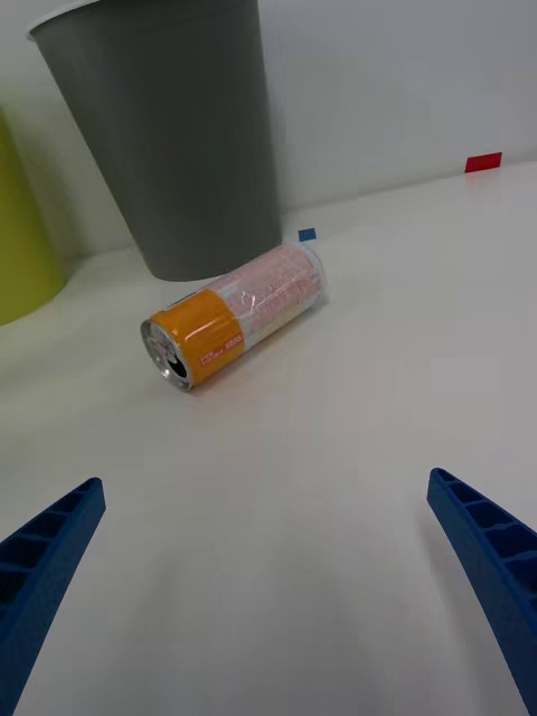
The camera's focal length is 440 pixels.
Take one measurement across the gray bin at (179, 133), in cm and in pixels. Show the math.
Real size ≈ 17.1 cm
Edge pixels: (87, 147), (270, 126)
Size in the image = sqrt((270 - 87)^2 + (147 - 126)^2) = 184 px
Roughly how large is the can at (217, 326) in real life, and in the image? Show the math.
Real size ≈ 13.6 cm
Edge pixels: (154, 362), (322, 269)
Size in the image = sqrt((322 - 154)^2 + (362 - 269)^2) = 192 px
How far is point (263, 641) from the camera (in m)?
0.153
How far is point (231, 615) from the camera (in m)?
0.163
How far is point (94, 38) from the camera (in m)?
0.319
